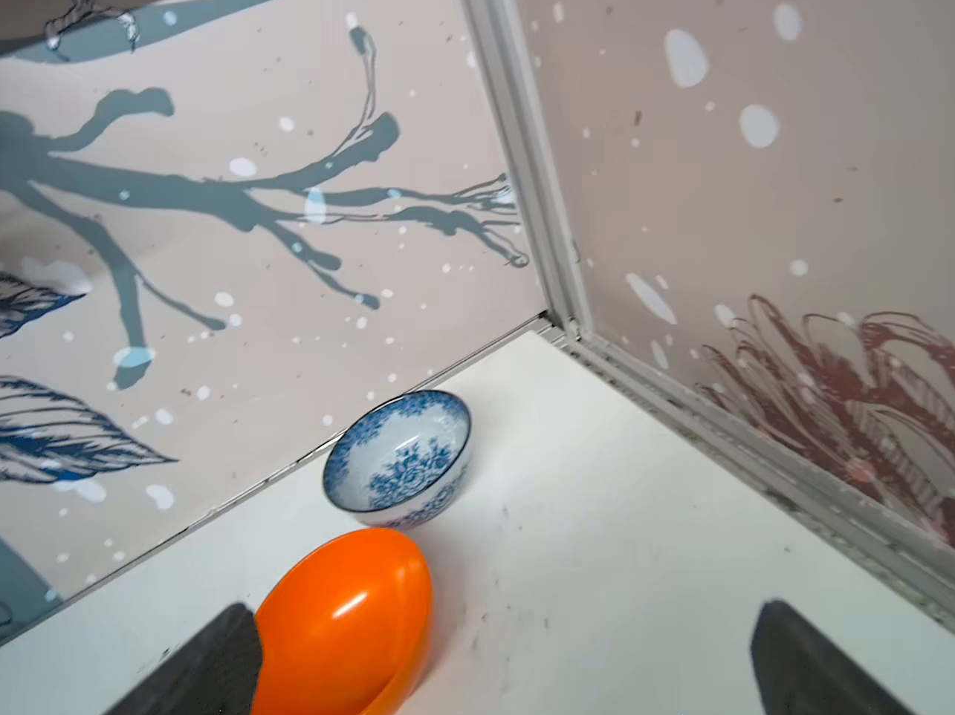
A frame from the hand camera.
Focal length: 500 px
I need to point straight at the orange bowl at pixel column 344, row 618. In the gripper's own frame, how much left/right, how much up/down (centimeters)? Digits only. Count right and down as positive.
-10.1, 18.9

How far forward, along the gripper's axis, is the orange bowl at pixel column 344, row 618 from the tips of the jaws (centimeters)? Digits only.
13.9

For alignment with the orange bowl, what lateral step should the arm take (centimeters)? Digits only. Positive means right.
-10.1

